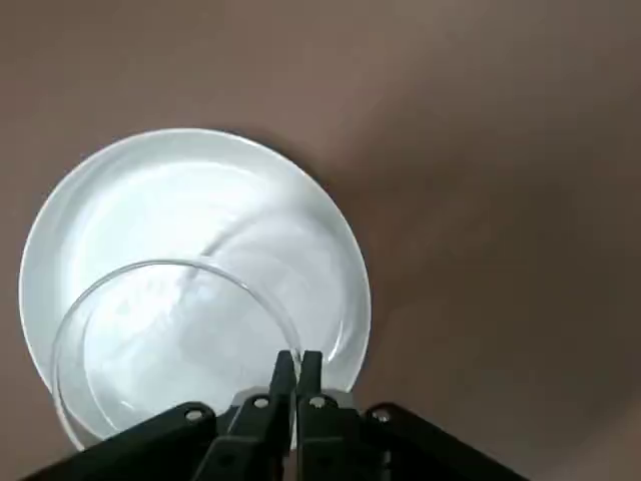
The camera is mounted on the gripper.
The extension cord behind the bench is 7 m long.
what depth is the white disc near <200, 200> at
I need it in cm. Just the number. 20.8
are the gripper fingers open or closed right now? They're closed, or very nearly so.
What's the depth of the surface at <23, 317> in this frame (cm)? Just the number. 18.2
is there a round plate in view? Yes, there's a round plate on the left side.
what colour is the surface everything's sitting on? brown
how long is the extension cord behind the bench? 7 m
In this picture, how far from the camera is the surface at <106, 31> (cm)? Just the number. 20.2
